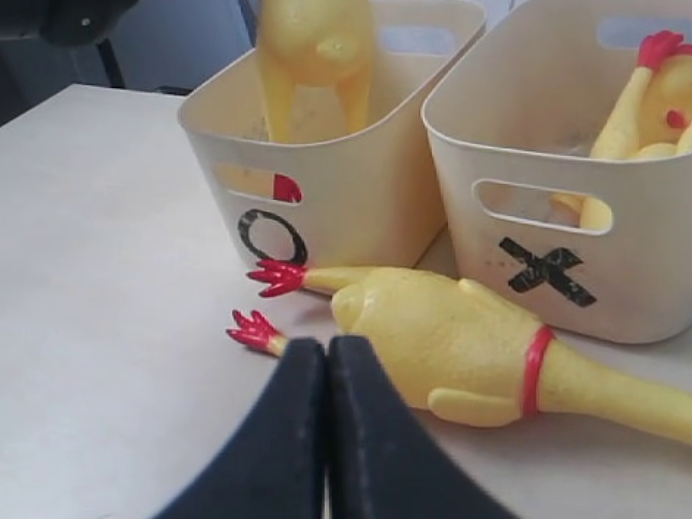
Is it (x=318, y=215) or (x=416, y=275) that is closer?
(x=416, y=275)

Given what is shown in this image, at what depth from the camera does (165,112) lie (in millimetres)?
883

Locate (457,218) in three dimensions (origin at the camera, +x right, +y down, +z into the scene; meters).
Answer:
(0.069, -0.026, 0.452)

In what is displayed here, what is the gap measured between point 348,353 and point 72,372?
0.48 meters

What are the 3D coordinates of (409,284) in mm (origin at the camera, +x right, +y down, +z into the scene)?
(37, 15, 432)

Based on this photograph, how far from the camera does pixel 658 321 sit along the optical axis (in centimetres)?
43.6

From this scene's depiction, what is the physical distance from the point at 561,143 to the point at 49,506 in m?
0.47

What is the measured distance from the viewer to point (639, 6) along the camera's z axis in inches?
21.11

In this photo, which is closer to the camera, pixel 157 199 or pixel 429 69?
pixel 429 69

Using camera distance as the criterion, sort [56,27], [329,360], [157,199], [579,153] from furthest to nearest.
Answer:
1. [157,199]
2. [579,153]
3. [56,27]
4. [329,360]

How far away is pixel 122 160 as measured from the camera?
803 mm

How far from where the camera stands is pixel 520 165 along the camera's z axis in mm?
389

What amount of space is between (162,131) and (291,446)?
0.80 metres

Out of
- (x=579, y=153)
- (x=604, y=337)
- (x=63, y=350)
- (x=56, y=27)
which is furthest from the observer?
(x=579, y=153)

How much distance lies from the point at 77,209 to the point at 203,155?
11.52 inches

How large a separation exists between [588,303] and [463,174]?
10.9cm

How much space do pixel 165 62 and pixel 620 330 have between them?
1054mm

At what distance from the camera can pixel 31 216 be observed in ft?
2.44

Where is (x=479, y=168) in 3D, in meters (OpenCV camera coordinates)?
(0.075, -0.051, 0.408)

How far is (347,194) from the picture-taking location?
46.5 centimetres

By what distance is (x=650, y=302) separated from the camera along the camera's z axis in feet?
1.39

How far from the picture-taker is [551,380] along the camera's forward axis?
1.264 feet

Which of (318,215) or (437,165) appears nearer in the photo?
(437,165)
